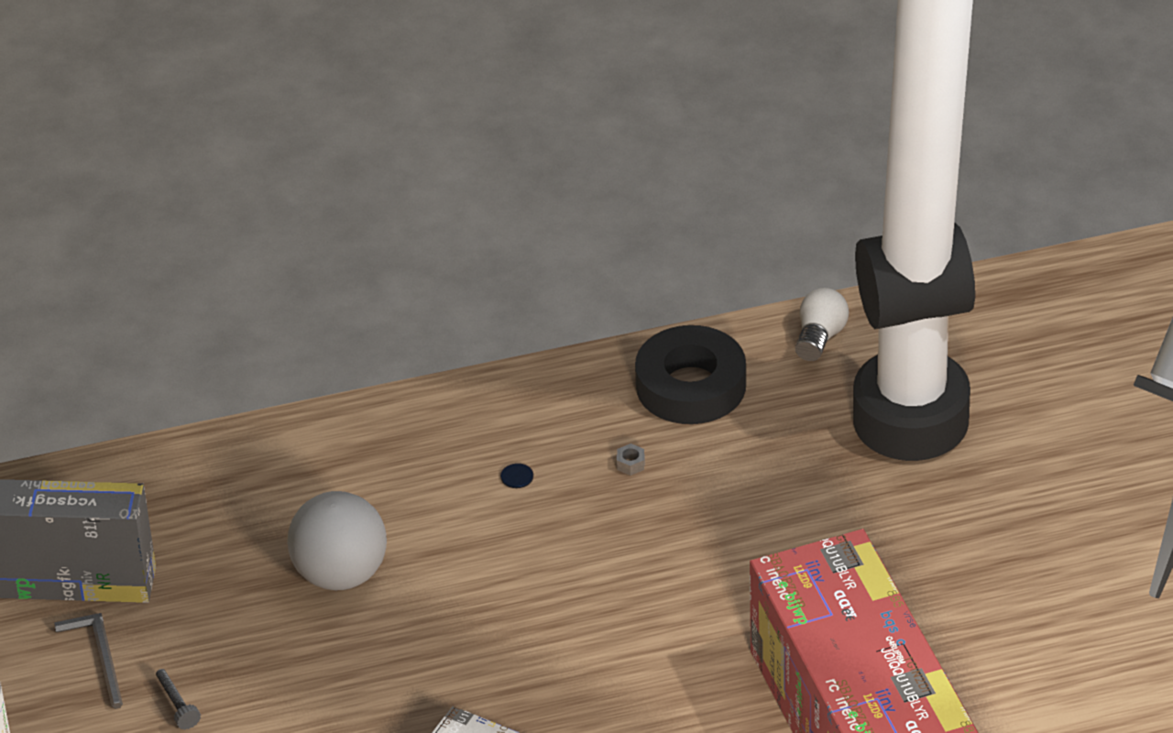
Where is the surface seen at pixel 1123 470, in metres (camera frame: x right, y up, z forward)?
(0.315, -0.061, 2.516)

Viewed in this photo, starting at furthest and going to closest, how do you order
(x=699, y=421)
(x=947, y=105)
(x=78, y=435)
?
(x=78, y=435)
(x=699, y=421)
(x=947, y=105)

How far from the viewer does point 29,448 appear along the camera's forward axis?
11.360 ft

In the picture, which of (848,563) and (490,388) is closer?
(848,563)

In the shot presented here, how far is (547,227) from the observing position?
3.634 meters

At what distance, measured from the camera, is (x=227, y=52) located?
12.522ft

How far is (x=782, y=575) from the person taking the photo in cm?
235.9

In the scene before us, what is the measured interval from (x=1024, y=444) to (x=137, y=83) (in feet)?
4.749

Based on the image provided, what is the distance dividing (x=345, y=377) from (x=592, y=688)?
1136mm

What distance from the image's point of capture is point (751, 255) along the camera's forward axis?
3601 millimetres

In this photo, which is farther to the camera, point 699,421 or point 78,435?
point 78,435

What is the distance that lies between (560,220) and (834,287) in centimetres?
24.6

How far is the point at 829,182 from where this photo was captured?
12.021ft

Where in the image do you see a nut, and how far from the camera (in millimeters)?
[628,454], 2534 millimeters

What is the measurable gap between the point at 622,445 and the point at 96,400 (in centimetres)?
104.5

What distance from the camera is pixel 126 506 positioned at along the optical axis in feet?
7.949

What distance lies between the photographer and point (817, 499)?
250.6 cm

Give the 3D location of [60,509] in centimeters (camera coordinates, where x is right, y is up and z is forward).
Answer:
(-29.7, -8.1, 242.2)
